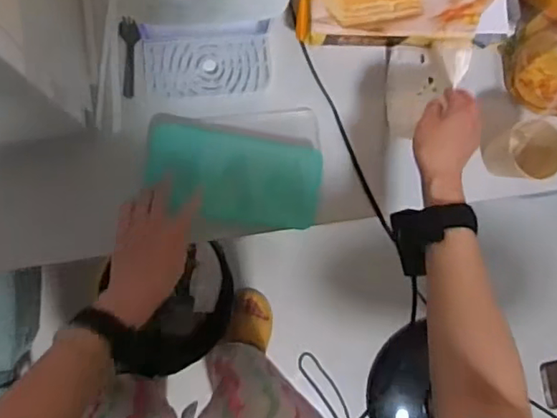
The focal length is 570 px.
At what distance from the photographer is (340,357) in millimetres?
1360

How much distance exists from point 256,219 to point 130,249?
17.4cm

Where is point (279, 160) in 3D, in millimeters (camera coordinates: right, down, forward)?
(1, -60, 697)

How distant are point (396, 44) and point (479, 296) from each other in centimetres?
35.4

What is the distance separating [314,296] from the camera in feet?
4.491

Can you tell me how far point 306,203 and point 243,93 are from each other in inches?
6.12

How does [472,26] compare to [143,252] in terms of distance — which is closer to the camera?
[143,252]

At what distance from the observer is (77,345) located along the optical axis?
0.494 metres

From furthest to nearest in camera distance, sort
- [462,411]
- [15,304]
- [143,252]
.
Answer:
[15,304], [143,252], [462,411]

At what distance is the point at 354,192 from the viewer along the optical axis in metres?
0.723

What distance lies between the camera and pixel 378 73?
72.8 centimetres

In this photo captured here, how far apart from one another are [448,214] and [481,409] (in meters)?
0.178

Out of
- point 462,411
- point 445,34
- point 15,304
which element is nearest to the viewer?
point 462,411

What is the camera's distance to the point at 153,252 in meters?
0.583

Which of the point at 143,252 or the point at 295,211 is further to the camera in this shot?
the point at 295,211

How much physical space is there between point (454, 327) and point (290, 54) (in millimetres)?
386

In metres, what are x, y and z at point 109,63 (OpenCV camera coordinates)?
(-0.204, -0.176, 0.688)

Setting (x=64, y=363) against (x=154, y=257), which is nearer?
(x=64, y=363)

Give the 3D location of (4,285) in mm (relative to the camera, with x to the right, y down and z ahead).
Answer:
(-508, 140, 1074)

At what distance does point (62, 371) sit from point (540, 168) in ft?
1.861

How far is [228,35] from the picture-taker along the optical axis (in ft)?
2.271

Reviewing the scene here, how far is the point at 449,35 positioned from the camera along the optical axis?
68.4cm

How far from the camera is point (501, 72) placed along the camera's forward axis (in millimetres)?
747
